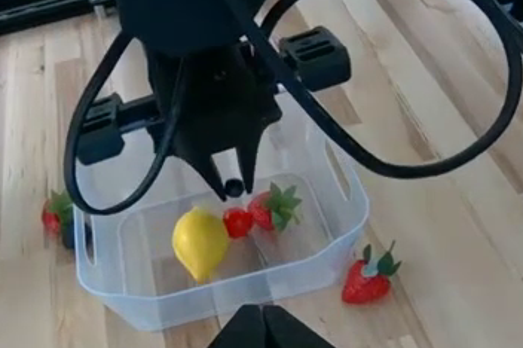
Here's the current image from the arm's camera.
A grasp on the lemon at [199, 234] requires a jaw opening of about 4.4 centimetres.
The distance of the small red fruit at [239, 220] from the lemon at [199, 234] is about 5.0 centimetres.
